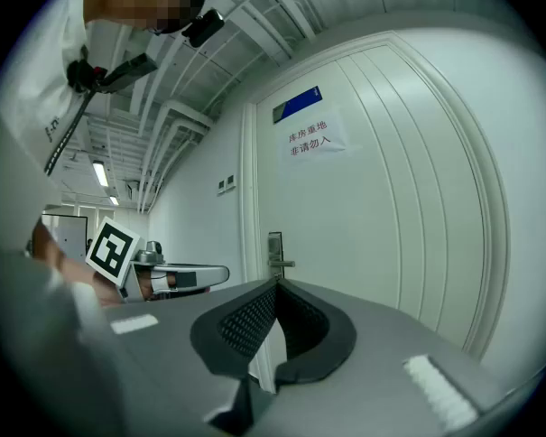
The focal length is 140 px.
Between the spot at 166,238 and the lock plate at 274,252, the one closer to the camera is the lock plate at 274,252.
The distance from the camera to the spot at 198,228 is 113.1 centimeters.
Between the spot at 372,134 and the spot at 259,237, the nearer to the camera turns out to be the spot at 372,134.
